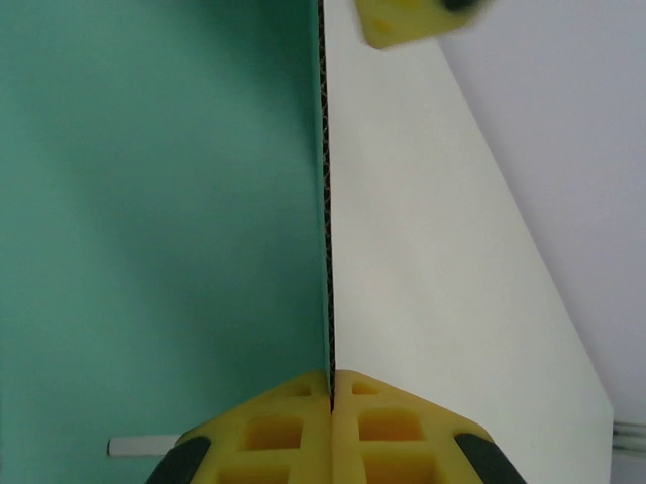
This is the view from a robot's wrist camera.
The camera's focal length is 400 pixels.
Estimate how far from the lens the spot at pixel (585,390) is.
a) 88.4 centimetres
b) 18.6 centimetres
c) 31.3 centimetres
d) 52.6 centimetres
d)
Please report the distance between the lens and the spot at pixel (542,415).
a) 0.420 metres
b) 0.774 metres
a)
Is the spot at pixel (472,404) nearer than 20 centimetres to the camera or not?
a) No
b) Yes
a)
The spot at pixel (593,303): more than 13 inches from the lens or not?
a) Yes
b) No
a)
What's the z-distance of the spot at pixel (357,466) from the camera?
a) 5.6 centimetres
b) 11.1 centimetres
a)
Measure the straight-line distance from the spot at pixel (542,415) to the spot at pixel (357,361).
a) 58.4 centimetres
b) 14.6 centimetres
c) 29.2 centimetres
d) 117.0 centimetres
c)
